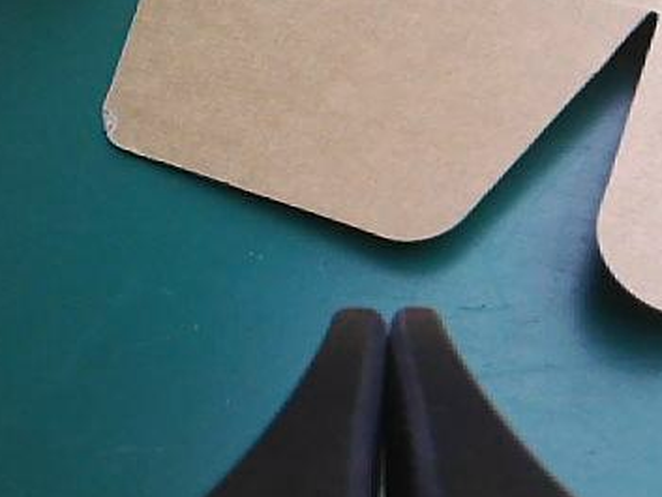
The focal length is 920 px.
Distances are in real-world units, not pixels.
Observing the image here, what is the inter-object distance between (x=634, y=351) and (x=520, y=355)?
2.9 centimetres

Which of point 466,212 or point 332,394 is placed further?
point 466,212

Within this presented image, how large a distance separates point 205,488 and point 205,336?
0.129 feet

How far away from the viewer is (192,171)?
0.282m

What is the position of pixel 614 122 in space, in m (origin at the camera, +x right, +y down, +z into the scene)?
(0.086, -0.038, 0.276)

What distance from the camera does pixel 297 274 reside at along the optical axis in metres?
0.264

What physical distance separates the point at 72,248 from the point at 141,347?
0.130 ft

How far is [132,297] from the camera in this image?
26.5cm

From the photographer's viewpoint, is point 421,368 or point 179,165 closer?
point 421,368

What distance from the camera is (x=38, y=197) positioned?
28.6 cm

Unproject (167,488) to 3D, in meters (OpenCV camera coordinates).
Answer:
(-0.040, 0.058, 0.240)

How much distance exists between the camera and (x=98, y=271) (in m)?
0.270

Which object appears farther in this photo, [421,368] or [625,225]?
[625,225]

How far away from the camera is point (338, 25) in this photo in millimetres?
301

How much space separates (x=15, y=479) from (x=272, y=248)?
86 mm

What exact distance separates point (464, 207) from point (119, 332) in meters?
0.101

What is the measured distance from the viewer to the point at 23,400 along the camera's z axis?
0.255m

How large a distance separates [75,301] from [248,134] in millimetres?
69

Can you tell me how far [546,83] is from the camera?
282 millimetres

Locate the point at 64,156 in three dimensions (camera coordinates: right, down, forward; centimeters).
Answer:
(-8.3, -2.9, 29.2)

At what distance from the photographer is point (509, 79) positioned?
28.4cm
